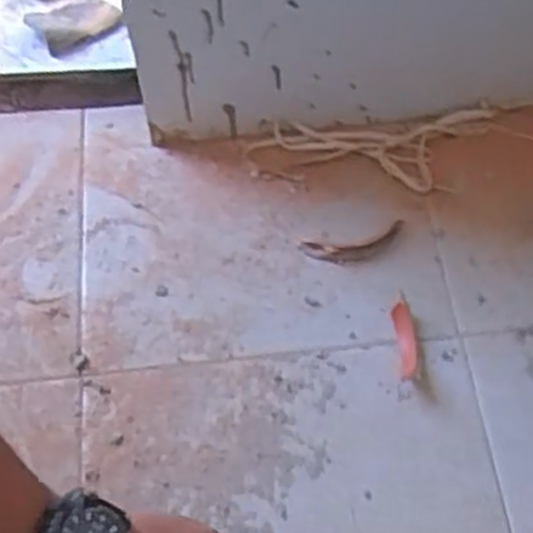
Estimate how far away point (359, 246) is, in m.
0.713
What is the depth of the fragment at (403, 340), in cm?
65.3
